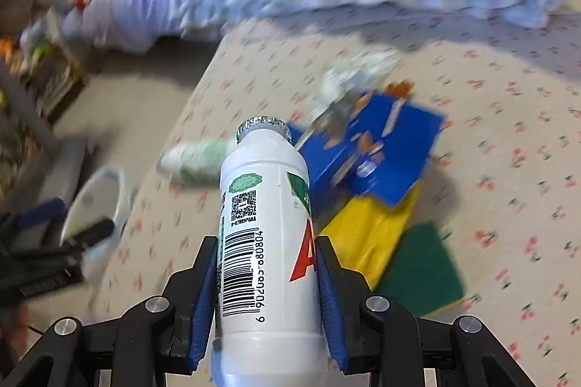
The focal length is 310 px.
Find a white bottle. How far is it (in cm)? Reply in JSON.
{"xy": [269, 351], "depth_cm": 7.7}
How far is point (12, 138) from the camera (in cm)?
132.8
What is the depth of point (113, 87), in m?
1.362
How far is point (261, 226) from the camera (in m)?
0.103
